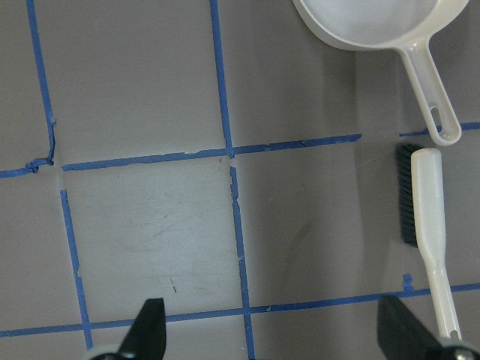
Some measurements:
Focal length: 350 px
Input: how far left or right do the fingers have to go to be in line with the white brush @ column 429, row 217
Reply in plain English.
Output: For the white brush @ column 429, row 217: 22.6cm to the right.
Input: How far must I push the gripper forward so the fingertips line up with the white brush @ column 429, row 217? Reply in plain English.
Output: Around 28.7cm forward.
